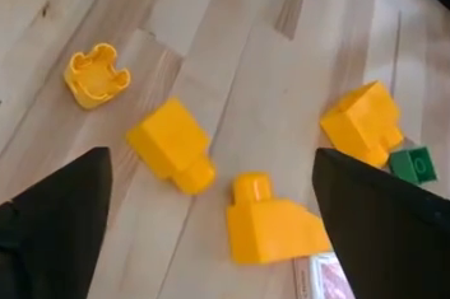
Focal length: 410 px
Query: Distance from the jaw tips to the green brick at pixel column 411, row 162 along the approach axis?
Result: 9.1 in
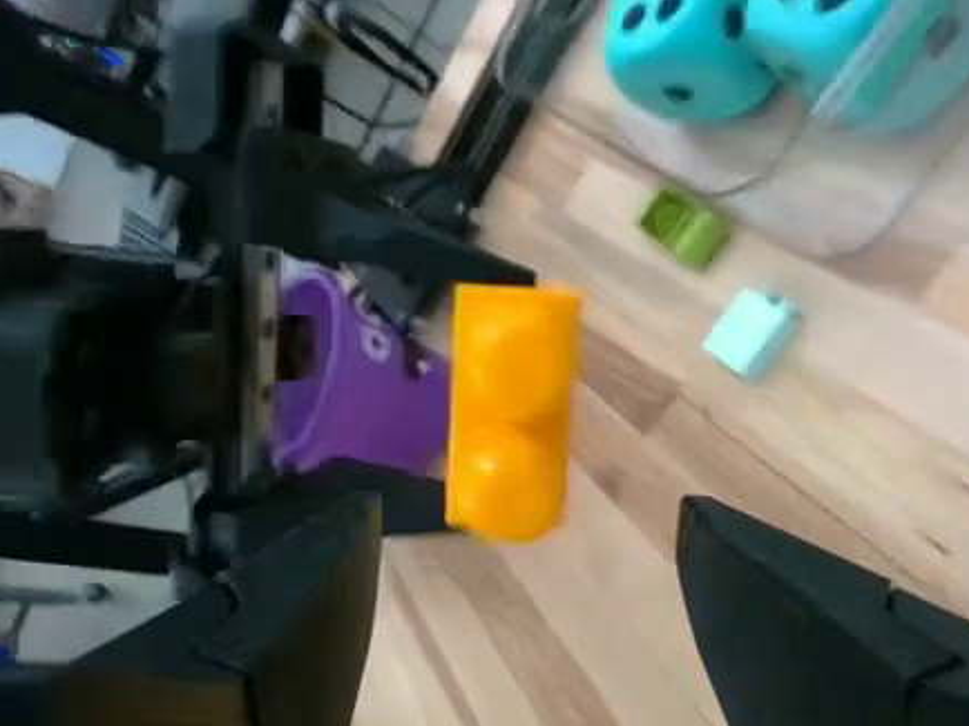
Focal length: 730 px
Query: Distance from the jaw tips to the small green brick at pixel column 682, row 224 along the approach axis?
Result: 13.6 in
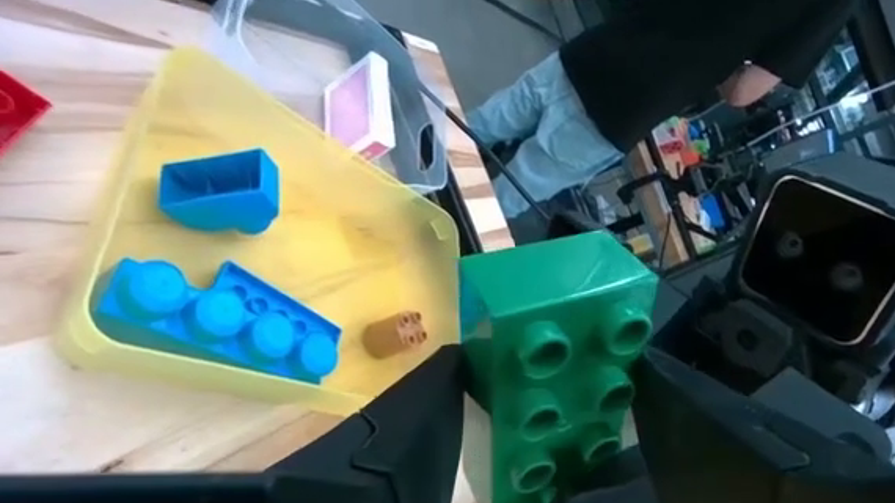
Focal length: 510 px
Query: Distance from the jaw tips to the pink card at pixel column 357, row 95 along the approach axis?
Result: 14.5 in
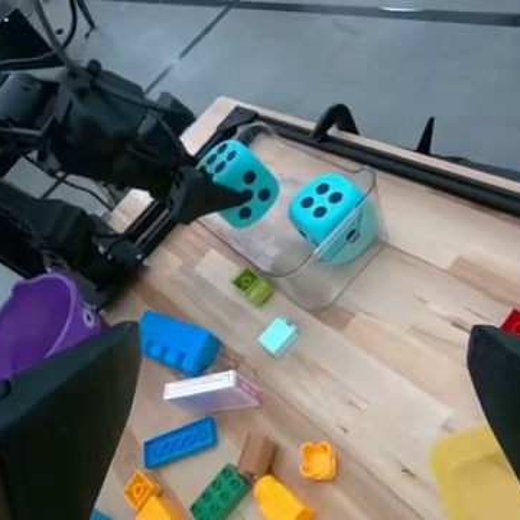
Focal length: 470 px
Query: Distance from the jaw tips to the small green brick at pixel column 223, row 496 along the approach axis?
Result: 11.0 in
